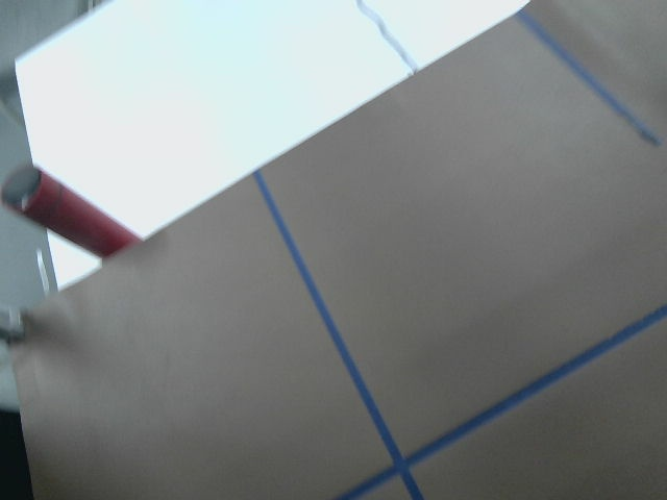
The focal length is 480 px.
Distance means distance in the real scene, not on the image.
(1) Tell me the distance between pixel (x=495, y=58) and pixel (x=288, y=397).
Solution: approx. 0.432 m
(2) Pixel (x=469, y=211) from pixel (x=572, y=235), distance?
Solution: approx. 0.098 m
(3) What's the range from the camera to pixel (x=83, y=402)?
Solution: approx. 0.521 m
